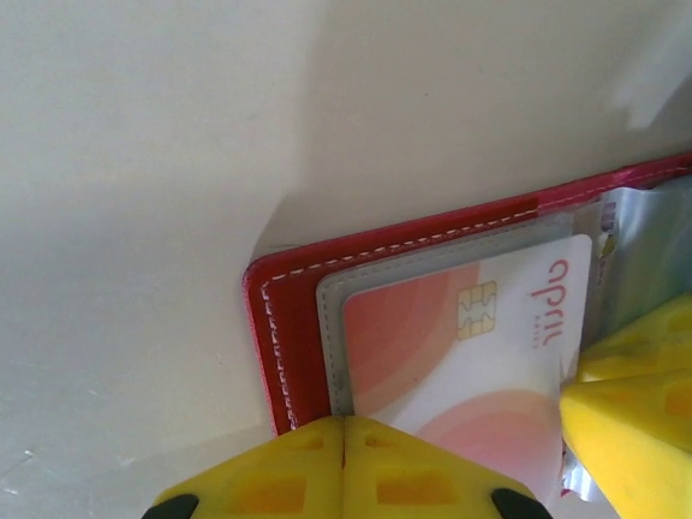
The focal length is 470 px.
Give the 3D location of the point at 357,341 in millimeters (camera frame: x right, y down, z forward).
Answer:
(2, 15, 85)

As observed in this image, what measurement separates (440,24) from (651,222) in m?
0.069

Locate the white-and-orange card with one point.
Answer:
(433, 363)

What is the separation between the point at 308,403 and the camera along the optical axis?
0.087 meters

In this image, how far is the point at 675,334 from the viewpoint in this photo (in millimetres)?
108

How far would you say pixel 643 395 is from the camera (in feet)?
0.295

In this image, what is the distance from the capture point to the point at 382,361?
0.295ft

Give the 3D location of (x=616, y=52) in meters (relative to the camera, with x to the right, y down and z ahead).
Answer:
(0.052, -0.039, 0.091)

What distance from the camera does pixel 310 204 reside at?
77 mm

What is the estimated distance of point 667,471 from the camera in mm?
78

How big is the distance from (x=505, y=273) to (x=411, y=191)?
0.026 m

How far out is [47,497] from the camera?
0.077 metres

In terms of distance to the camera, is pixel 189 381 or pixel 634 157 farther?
pixel 634 157

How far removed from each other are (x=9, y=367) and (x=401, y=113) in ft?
0.233

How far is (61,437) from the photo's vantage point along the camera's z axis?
74mm

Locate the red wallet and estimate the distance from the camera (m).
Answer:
[282, 340], 0.080 m

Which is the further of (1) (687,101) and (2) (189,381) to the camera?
(1) (687,101)

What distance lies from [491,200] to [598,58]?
0.033 m
